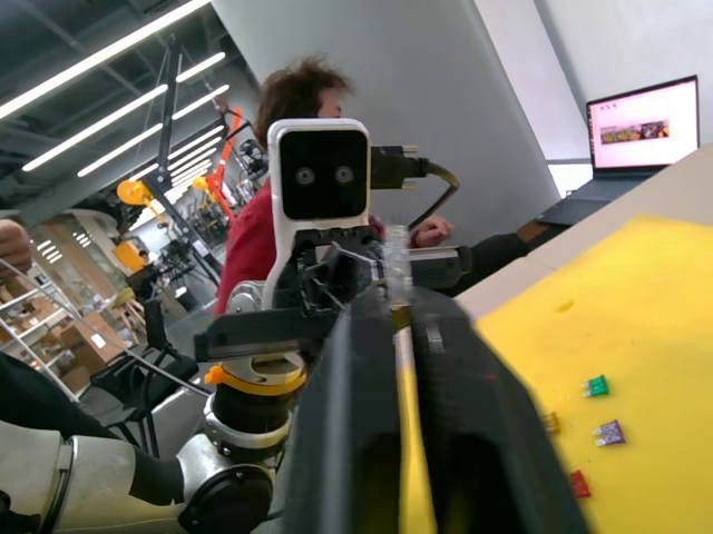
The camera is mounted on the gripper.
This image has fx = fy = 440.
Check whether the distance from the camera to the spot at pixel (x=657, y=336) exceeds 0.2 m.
Yep.
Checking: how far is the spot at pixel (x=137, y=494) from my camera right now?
29 cm, roughly.
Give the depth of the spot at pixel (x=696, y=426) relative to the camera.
Around 28 cm.
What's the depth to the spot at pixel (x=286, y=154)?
Roughly 19 cm from the viewpoint.
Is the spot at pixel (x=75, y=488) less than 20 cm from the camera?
Nope.
